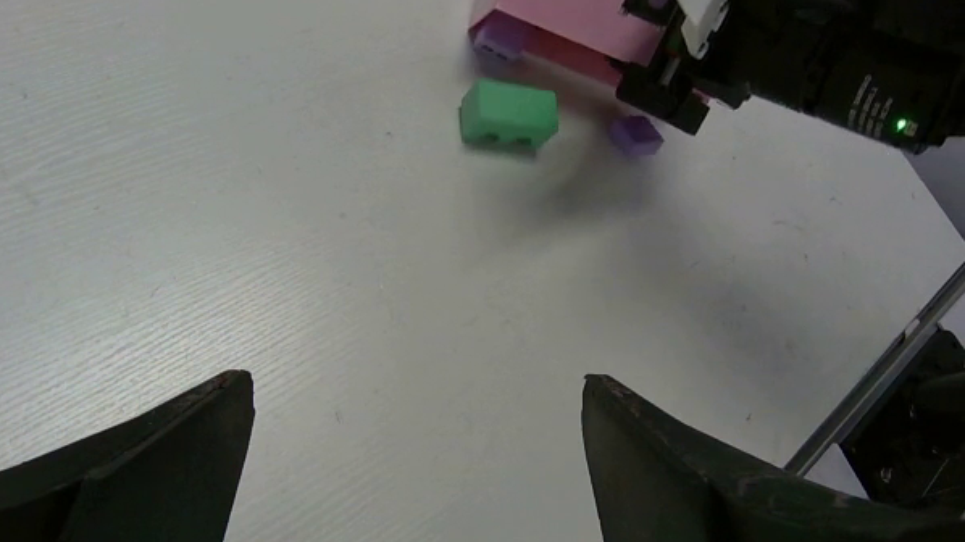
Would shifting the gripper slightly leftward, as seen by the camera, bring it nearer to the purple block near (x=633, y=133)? no
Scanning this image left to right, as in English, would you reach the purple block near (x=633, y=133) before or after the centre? after
